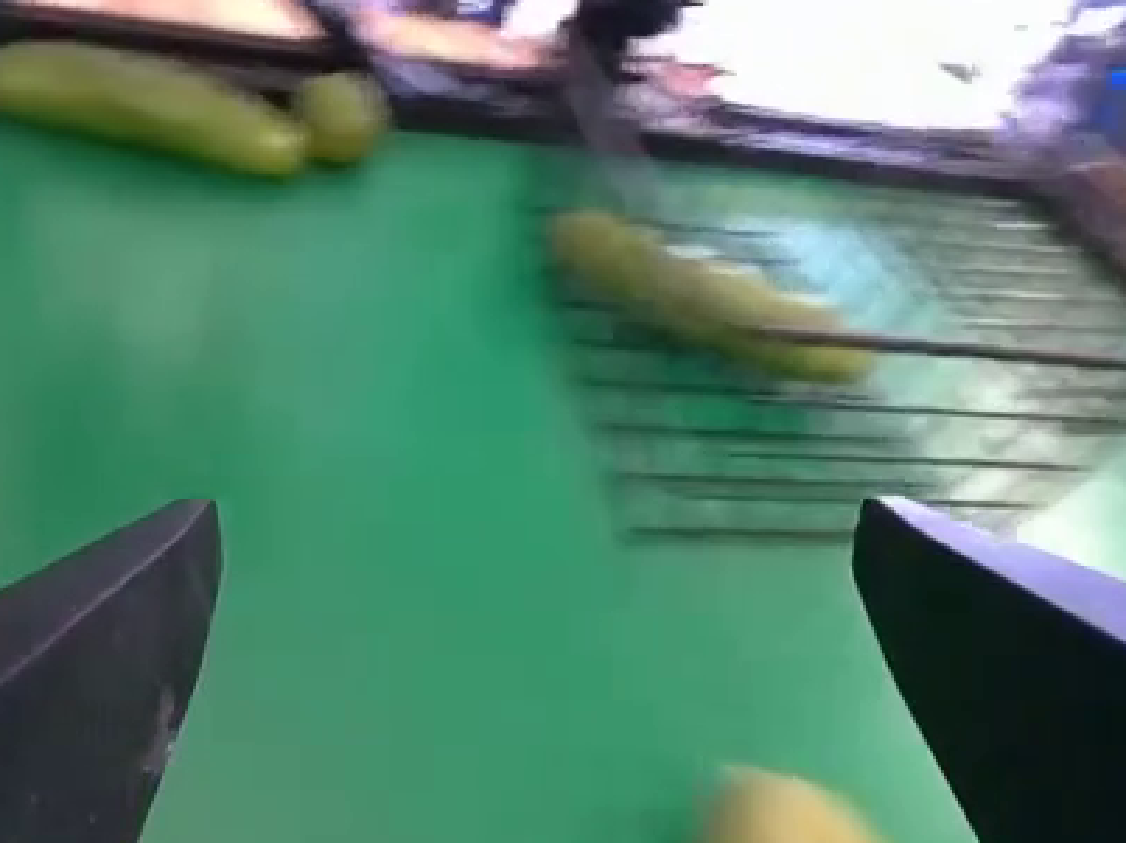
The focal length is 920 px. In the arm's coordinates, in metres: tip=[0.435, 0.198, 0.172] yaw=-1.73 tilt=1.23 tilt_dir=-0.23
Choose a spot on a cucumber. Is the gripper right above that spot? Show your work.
Cucumber: pixel (127, 99)
Going straight down, the gripper lands: below the picture
Offset right in the picture ≈ -0.163 m
Offset up in the picture ≈ 0.369 m
Picture right, in the arm's axes = (cos(yaw), sin(yaw)) = (cos(-1.73), sin(-1.73)) = (-0.159, -0.987)
Picture up, in the arm's axes = (-sin(yaw), cos(yaw)) = (0.987, -0.159)
Move = offset right * picture right + offset up * picture up = -0.163 * (-0.159, -0.987) + 0.369 * (0.987, -0.159) = (0.390, 0.102) m
Goal = tip + move = (0.435, 0.198) + (0.390, 0.102) = (0.825, 0.300) m
Length of the move = sqrt(0.390^2 + 0.102^2) = 0.403 m
Lined up (within 0.02 m)? 0.403 >= 0.02, so no
